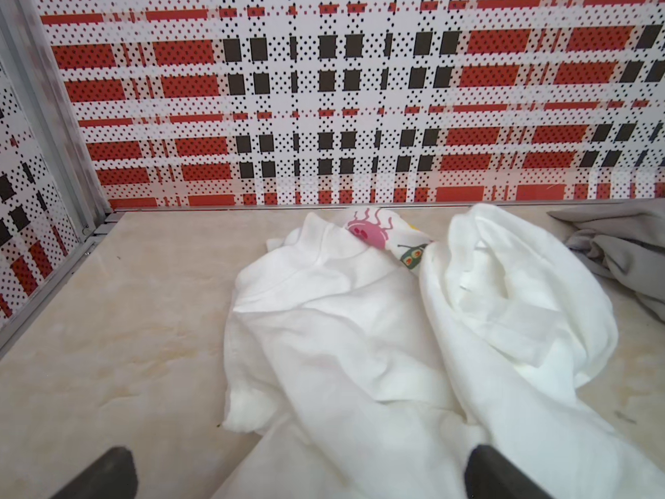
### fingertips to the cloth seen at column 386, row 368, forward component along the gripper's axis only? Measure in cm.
9.1 cm.

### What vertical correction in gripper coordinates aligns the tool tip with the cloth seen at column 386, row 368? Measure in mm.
Down 47 mm.

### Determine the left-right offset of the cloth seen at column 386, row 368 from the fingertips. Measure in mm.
Right 52 mm.

